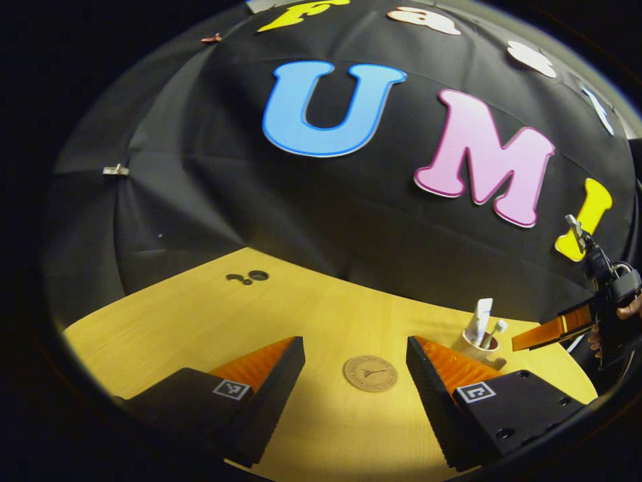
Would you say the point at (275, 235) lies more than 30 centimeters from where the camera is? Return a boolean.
true
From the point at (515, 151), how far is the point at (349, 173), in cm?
42.0 centimeters
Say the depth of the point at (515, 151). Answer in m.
0.305 meters
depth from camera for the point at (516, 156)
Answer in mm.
309 millimeters
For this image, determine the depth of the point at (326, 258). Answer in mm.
566 millimeters
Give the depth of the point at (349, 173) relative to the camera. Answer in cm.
45.2 centimeters
